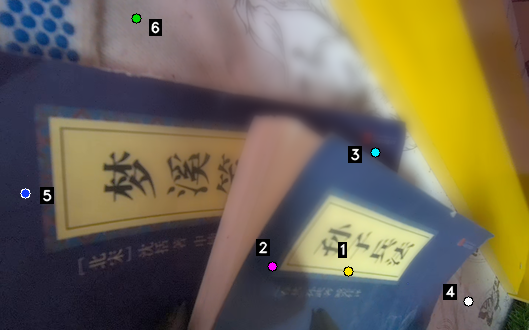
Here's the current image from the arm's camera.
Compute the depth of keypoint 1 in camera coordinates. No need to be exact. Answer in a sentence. The range from the camera to keypoint 1 is 11 cm.
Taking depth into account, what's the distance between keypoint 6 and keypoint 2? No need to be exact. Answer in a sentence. Taking depth into account, keypoint 6 and keypoint 2 are 9 cm apart.
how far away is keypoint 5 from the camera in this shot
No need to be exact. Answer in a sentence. The camera sees keypoint 5 at a depth of 6 cm.
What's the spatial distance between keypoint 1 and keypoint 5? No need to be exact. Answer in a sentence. The Euclidean distance from keypoint 1 to keypoint 5 measures 11 cm.
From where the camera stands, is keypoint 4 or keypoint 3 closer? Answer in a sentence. Of keypoint 4 and keypoint 3, the one in front from the camera's view is keypoint 3.
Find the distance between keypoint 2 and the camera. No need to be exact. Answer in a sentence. Looking through the camera, keypoint 2 is about 8 cm away.
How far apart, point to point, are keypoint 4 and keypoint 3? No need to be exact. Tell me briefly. Straight-line distance, keypoint 4 to keypoint 3: 28 cm.
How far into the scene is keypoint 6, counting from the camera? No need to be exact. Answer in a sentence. The camera sees keypoint 6 at a depth of 8 cm.
